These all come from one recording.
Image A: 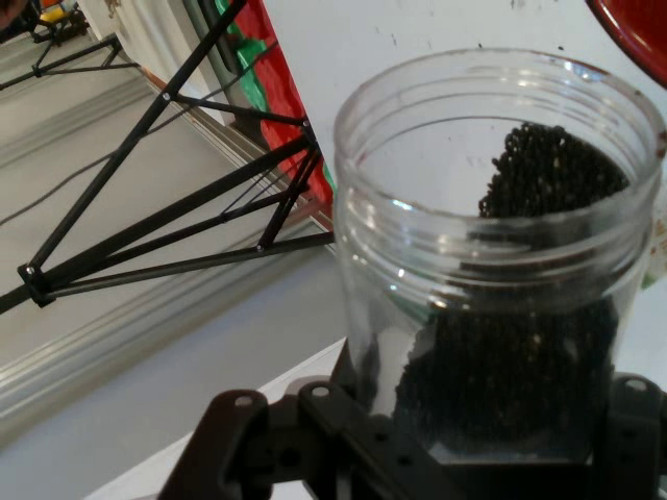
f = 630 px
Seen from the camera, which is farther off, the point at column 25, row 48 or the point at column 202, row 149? point at column 25, row 48
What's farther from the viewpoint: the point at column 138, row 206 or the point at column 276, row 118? point at column 138, row 206
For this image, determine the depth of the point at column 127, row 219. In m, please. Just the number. 1.62
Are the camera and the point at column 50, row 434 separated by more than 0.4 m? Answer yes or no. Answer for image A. Yes
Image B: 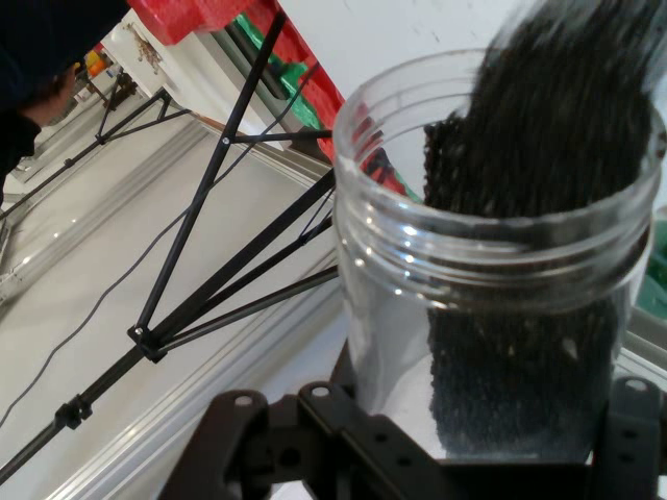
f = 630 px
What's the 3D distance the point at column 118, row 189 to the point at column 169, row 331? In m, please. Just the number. 1.81
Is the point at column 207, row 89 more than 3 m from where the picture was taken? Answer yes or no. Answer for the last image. No
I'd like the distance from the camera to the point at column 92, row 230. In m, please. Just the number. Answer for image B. 2.50
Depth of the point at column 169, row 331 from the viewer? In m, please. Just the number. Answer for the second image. 0.86
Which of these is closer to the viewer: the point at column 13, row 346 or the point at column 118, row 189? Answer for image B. point at column 13, row 346
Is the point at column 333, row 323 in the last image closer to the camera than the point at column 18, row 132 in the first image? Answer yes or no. Yes
